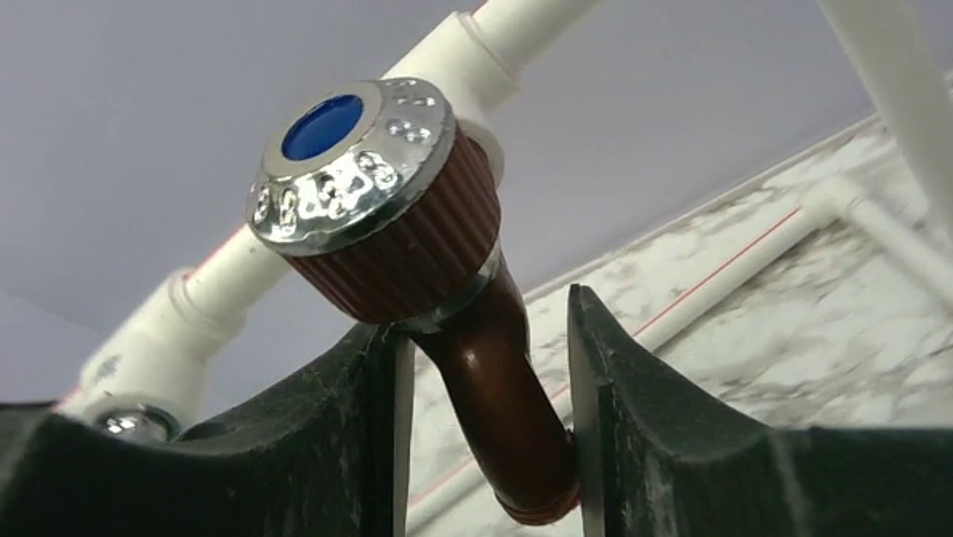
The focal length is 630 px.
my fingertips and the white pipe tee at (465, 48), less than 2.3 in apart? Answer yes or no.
no
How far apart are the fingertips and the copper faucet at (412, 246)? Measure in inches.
2.2 in
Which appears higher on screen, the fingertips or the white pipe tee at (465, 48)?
the white pipe tee at (465, 48)
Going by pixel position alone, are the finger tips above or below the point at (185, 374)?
above
